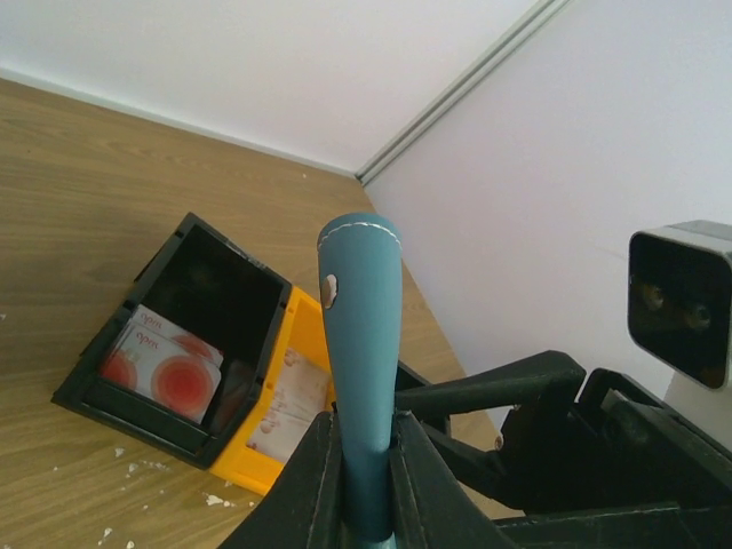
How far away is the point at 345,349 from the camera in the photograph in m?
0.08

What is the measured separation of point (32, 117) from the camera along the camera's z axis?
0.43 meters

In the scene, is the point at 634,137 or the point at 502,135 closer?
the point at 634,137

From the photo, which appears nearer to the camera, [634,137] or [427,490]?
[427,490]

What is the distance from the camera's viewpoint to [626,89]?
683 mm

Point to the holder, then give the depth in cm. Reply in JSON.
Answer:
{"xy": [360, 332], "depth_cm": 8.3}

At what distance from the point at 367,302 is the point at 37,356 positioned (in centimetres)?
34.3

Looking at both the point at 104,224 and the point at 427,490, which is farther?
the point at 104,224

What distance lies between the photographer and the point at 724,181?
0.61 meters

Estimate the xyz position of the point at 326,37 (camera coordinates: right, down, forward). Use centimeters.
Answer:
(-5.1, -32.8, 60.4)

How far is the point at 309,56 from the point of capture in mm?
620

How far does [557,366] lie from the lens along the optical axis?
173mm

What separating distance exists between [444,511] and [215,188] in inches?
22.60

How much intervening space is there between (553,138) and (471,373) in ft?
1.42

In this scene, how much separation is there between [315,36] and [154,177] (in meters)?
0.28

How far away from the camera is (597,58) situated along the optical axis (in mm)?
706

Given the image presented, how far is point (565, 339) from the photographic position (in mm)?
734

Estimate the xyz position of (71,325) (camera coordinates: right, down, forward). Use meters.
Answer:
(-0.233, 0.037, 0.353)
